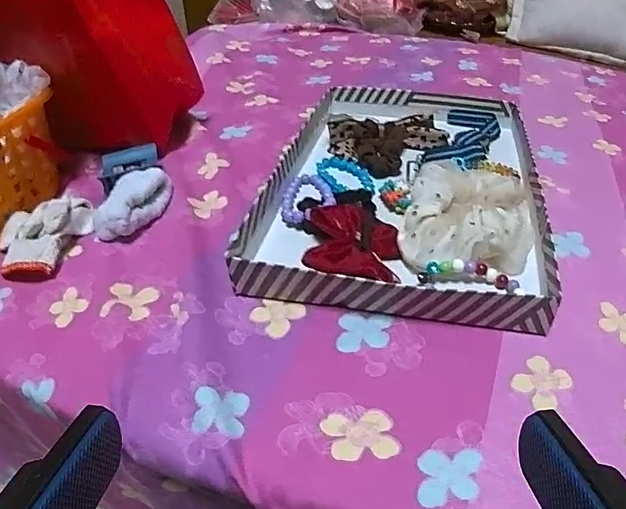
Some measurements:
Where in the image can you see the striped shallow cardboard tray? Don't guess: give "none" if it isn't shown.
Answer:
(389, 305)
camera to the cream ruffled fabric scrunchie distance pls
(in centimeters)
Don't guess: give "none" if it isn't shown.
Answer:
33.5 centimeters
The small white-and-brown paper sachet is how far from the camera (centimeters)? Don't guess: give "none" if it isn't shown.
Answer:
none
